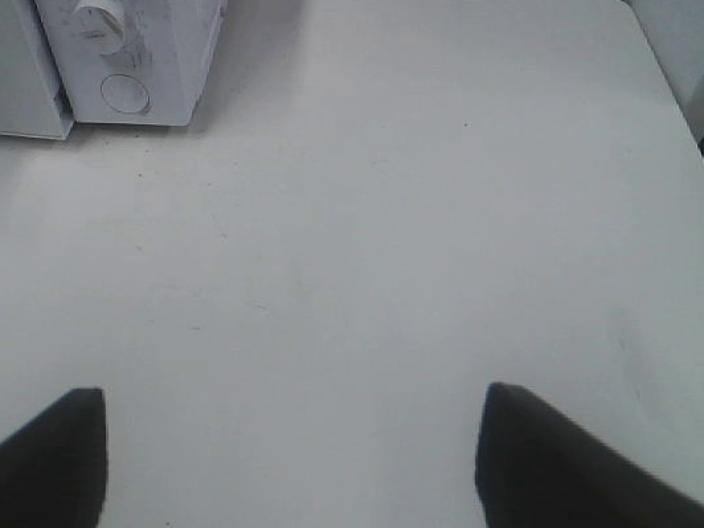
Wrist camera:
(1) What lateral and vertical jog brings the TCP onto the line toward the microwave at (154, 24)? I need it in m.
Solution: left: 0.087 / up: 0.061
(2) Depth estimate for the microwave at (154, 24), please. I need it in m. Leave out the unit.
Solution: 0.459
